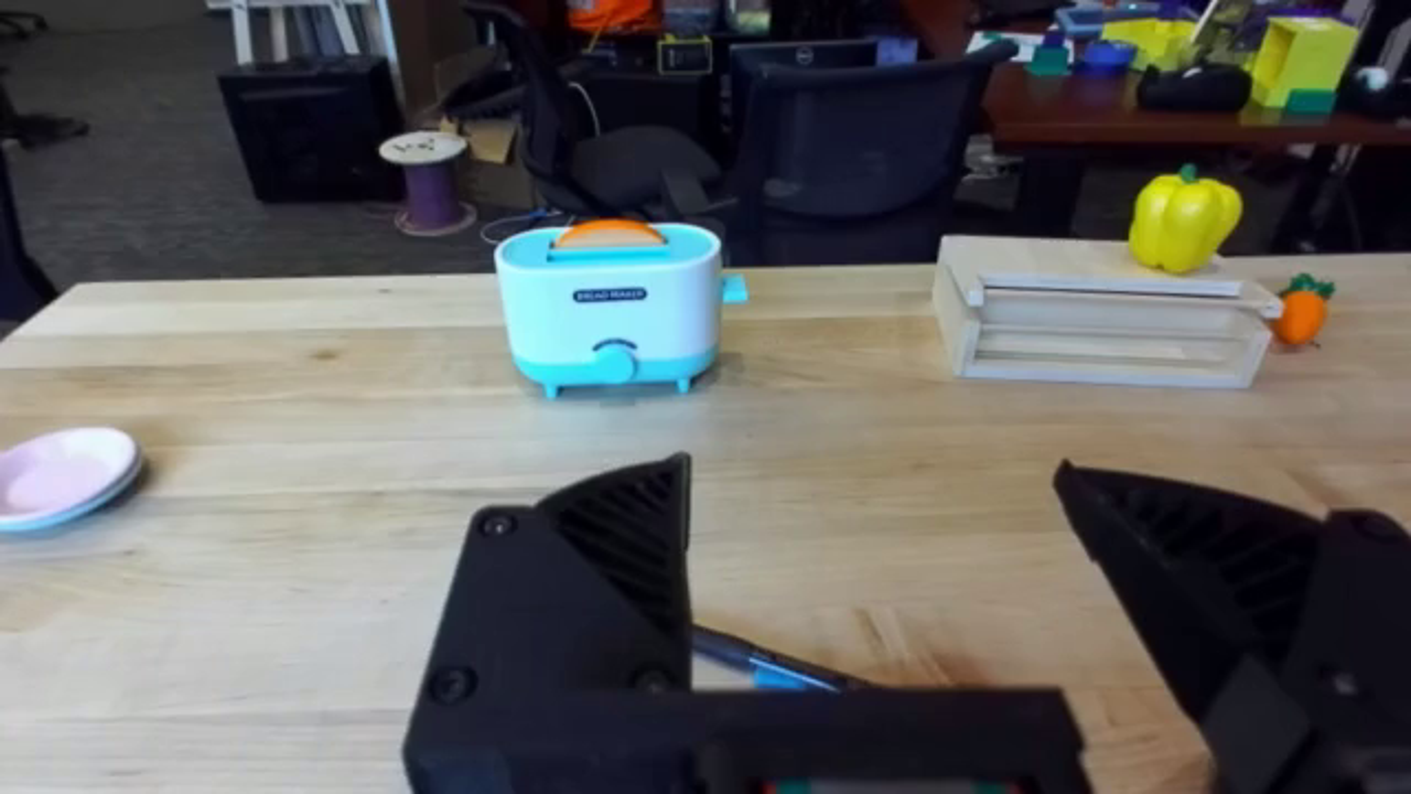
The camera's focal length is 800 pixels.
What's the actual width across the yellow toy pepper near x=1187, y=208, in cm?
Around 5.7cm

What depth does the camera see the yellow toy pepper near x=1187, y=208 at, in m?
Around 0.510m

